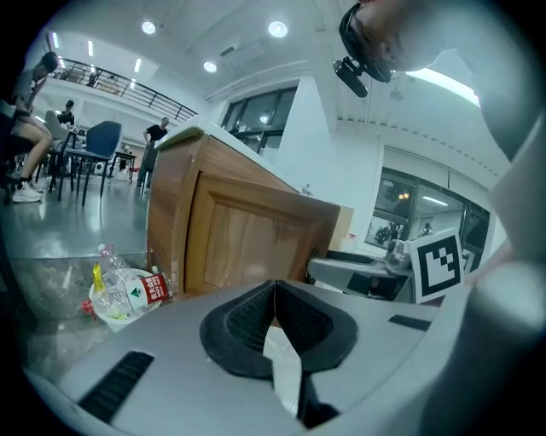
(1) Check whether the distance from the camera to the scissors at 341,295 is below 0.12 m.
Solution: Scissors not visible
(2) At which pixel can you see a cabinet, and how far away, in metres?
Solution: 248,238, 0.24 m
